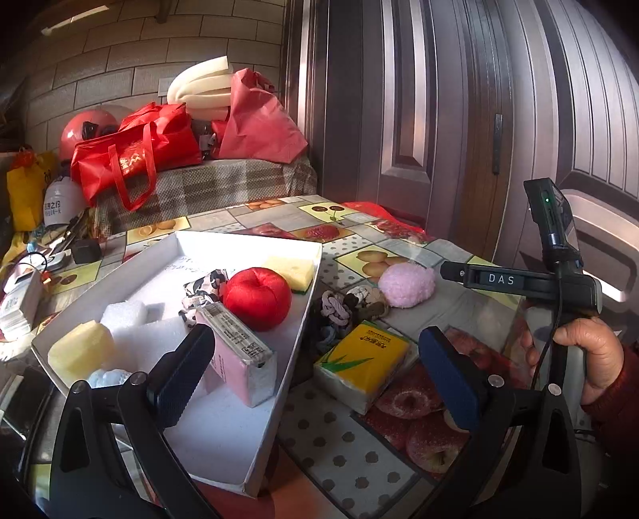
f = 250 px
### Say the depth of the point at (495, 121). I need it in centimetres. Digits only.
37.2

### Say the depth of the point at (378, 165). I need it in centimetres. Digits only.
85.0

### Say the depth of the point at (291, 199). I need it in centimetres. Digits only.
67.4

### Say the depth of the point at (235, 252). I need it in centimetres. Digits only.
35.1

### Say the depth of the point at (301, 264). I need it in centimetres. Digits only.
30.8

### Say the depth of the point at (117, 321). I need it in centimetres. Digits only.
18.8

